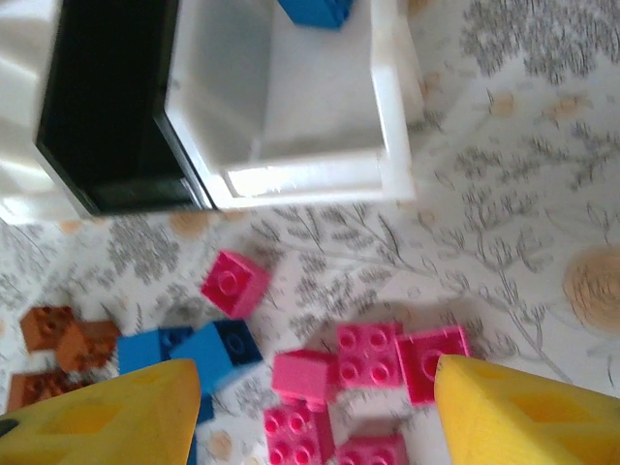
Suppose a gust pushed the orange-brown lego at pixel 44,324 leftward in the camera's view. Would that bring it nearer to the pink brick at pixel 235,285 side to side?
No
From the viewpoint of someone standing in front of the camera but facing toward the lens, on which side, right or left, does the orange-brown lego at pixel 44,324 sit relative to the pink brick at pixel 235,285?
Right
